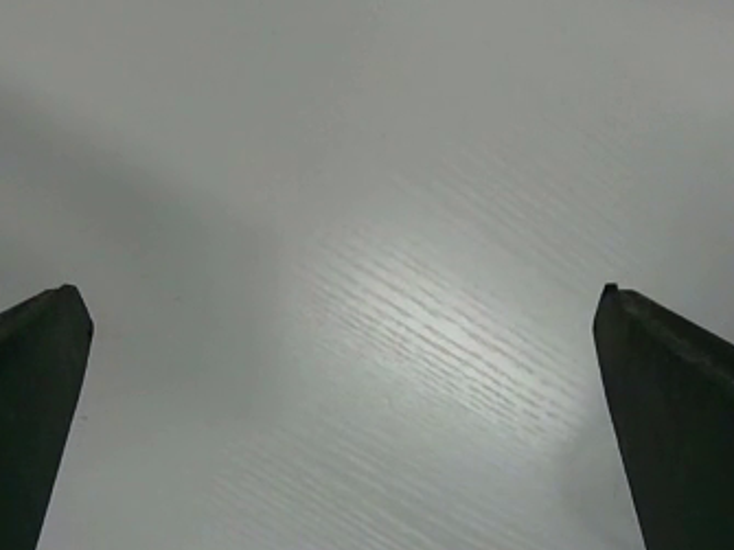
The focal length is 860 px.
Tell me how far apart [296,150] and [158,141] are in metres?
0.051

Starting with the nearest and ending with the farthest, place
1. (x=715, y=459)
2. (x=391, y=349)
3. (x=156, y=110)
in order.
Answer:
(x=715, y=459) < (x=156, y=110) < (x=391, y=349)

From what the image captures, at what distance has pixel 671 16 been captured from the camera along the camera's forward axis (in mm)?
353

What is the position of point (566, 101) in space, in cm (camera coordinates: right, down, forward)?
(8.1, -7.1, 34.4)

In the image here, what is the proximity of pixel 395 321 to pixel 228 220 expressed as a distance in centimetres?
7.4

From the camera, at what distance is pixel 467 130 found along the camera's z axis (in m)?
0.336

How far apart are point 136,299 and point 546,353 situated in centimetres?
16.0

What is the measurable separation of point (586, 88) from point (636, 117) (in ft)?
0.082

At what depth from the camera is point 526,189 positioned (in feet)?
1.121

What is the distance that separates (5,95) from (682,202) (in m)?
0.269

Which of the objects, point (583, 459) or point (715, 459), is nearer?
point (715, 459)

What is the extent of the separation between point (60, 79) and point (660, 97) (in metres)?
0.239

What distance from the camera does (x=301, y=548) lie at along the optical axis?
1.074 feet

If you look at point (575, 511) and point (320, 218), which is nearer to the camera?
point (320, 218)

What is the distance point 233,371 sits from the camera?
320 millimetres

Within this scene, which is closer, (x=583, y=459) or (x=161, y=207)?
(x=161, y=207)

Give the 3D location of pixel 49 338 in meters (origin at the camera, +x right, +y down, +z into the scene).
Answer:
(-0.050, 0.010, 0.136)

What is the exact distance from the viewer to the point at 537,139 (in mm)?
342

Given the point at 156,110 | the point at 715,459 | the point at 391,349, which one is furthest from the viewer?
the point at 391,349

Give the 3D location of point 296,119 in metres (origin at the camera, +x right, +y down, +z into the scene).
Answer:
(-0.026, -0.059, 0.322)

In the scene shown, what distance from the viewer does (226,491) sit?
12.64 inches

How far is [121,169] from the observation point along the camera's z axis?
31.0 cm

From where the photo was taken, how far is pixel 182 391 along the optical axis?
317 millimetres
